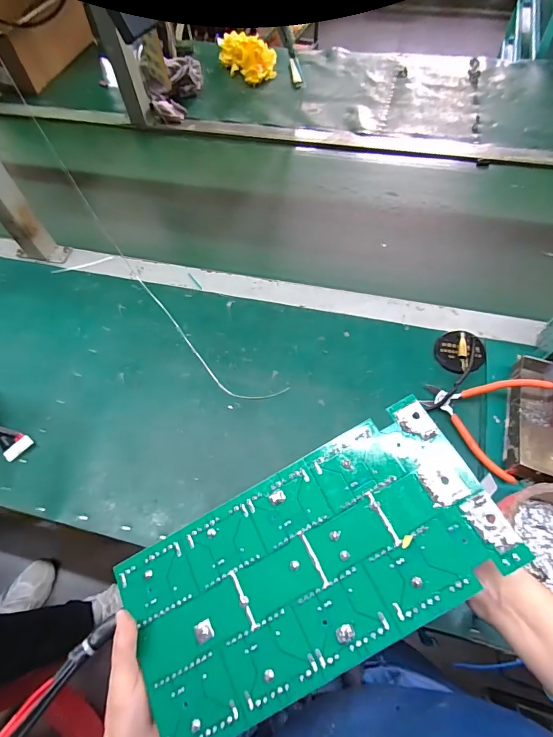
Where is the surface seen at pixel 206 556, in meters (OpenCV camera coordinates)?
(-0.056, 0.151, 0.310)

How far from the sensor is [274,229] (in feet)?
2.30

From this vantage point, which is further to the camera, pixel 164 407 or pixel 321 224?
pixel 321 224

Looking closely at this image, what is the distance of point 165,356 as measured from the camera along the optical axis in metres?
0.59

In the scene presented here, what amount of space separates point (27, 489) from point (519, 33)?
6.223 ft

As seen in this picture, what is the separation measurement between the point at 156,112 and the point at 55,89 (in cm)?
39.2

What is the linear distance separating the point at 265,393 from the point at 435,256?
0.40m

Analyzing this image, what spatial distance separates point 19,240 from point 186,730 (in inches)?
28.77

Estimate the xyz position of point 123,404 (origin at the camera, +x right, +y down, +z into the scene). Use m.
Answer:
(-0.218, 0.051, 0.552)

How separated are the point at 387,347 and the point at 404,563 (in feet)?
1.17

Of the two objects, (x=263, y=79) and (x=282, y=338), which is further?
(x=263, y=79)

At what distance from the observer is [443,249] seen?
2.229ft

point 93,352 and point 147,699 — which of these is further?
point 93,352

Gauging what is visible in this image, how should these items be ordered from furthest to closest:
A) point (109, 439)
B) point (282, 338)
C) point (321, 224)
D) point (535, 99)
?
1. point (535, 99)
2. point (321, 224)
3. point (282, 338)
4. point (109, 439)

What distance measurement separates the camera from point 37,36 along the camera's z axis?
3.185ft

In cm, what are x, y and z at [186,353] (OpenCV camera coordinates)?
(-13.8, -2.3, 59.1)

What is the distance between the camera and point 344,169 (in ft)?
2.65

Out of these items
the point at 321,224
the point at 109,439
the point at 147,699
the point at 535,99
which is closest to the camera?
the point at 147,699

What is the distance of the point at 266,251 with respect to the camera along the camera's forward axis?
2.342ft

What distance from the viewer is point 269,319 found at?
0.61 meters

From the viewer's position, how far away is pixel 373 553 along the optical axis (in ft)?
0.94

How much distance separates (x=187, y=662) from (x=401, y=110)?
1071 millimetres

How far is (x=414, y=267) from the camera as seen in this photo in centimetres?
69.2
